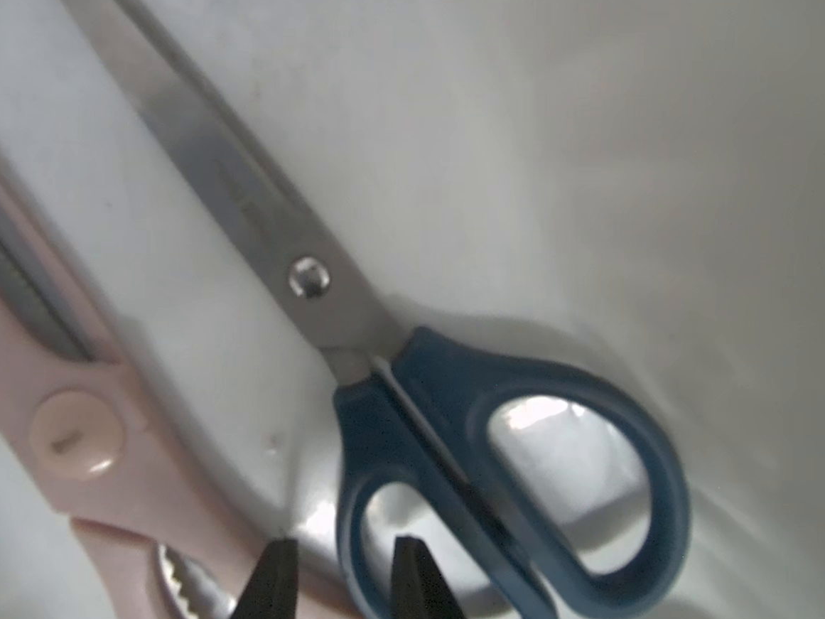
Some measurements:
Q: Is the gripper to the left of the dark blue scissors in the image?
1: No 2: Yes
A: 2
